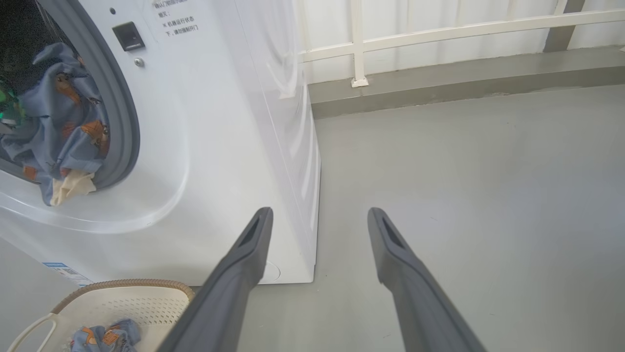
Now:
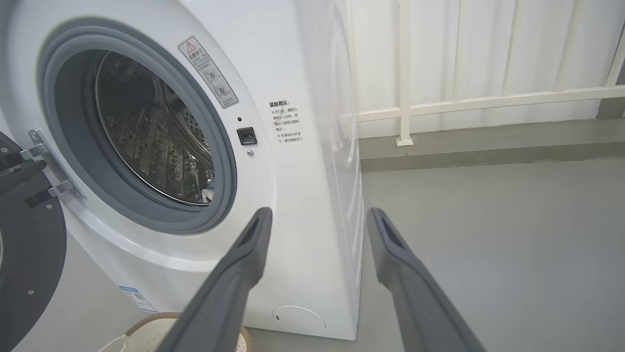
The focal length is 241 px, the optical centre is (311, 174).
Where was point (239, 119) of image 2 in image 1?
[112, 11]
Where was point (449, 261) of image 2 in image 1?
[405, 196]
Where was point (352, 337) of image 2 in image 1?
[309, 279]
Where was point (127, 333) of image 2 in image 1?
[54, 311]
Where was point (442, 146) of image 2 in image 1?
[398, 85]
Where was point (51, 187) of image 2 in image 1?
out of view
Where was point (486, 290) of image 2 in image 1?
[440, 218]
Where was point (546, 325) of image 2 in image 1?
[496, 245]
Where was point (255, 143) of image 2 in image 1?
[141, 46]
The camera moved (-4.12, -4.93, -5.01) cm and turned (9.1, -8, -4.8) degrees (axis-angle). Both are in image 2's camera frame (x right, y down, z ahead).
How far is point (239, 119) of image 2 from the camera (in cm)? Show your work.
In image 1: (112, 11)
Lens distortion: too large to triangulate
Estimated depth: about 27.8 cm
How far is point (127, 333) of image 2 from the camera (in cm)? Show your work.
In image 1: (54, 311)
Lens distortion: too large to triangulate
Estimated depth: about 43.2 cm
